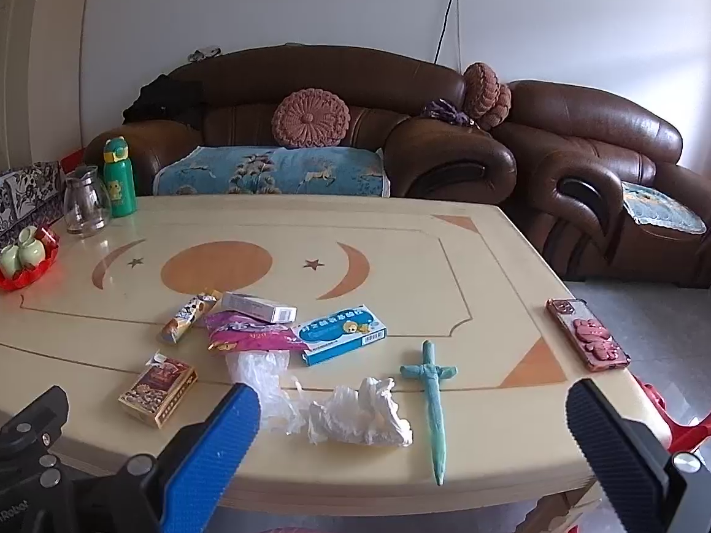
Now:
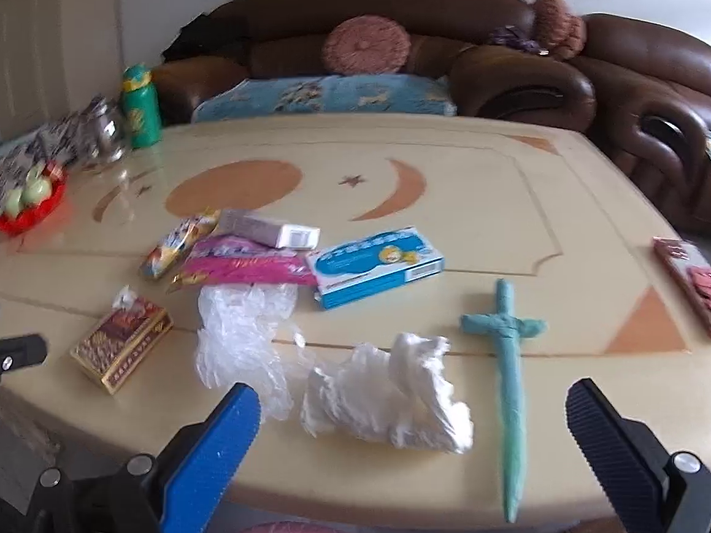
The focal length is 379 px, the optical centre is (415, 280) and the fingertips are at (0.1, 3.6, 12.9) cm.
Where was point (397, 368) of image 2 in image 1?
[364, 399]
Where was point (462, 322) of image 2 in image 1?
[401, 370]
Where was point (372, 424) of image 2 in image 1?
[353, 432]
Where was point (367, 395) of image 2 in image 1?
[347, 416]
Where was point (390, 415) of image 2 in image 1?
[363, 426]
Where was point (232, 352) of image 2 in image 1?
[265, 394]
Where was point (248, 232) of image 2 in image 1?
[248, 310]
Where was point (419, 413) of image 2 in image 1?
[380, 423]
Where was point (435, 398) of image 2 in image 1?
[390, 412]
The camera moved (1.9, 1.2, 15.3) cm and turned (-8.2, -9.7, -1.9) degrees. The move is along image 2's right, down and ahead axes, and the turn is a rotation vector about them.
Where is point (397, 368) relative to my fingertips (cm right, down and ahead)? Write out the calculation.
Same point in image 1: (364, 399)
Lens distortion: too large to triangulate
Depth: about 21.1 cm
Right of the camera = (x - centre x) * depth / focal length = (397 - 415) * 21.1 / 379 = -1.0 cm
Down from the camera = (y - centre y) * depth / focal length = (368 - 280) * 21.1 / 379 = 4.9 cm
Offset = (right, down, depth) - fingertips = (-1.0, 4.9, 21.1) - (0.1, 3.6, 12.9) = (-1.1, 1.3, 8.2) cm
If I closed now, would that point be between the fingertips? no
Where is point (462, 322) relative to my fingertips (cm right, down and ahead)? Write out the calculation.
Same point in image 1: (401, 370)
Lens distortion: small
Corrected for the turn = (401, 370) rotated by (8.2, 9.7, 1.9) degrees = (463, 315)
Parallax in y = 315 - 322 = -7 px, too small to triangulate
Depth: about 28.9 cm
Right of the camera = (x - centre x) * depth / focal length = (462 - 415) * 28.9 / 379 = 3.6 cm
Down from the camera = (y - centre y) * depth / focal length = (322 - 280) * 28.9 / 379 = 3.2 cm
Offset = (right, down, depth) - fingertips = (3.6, 3.2, 28.9) - (0.1, 3.6, 12.9) = (3.5, -0.4, 16.0) cm
If I closed now, would that point be between the fingertips? no
